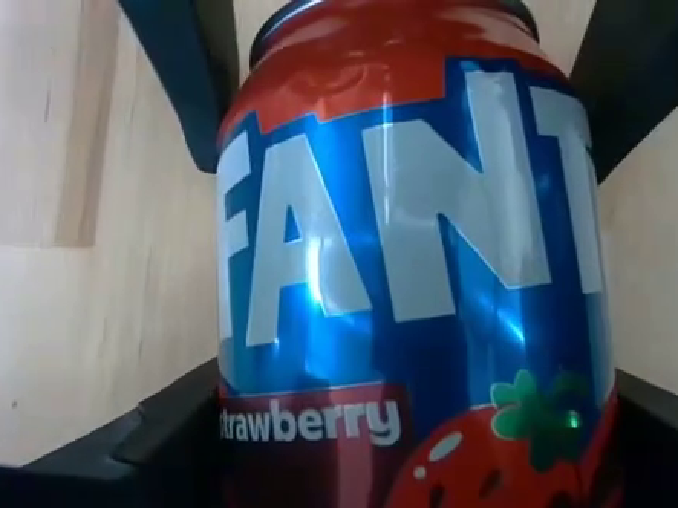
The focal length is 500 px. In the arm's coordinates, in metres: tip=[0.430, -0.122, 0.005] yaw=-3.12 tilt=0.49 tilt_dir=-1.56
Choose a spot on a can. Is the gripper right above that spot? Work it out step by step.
Can: pixel (420, 397)
Spot straight below the gripper: (406, 366)
Offset right in the picture ~ -0.003 m
Offset up in the picture ~ -0.003 m
Picture right, in the arm's axes = (cos(yaw), sin(yaw)) = (cos(-3.12), sin(-3.12)) = (-1.000, -0.022)
Picture up, in the arm's axes = (-sin(yaw), cos(yaw)) = (0.022, -1.000)
Move = offset right * picture right + offset up * picture up = -0.003 * (-1.000, -0.022) + (-0.003) * (0.022, -1.000) = (0.003, 0.003) m
New position = tip + move = (0.430, -0.122) + (0.003, 0.003) = (0.433, -0.119) m
Length of the move = sqrt(0.003**2 + 0.003**2) = 0.004 m
Lined up (within 0.02 m)? 0.004 < 0.02, so yes
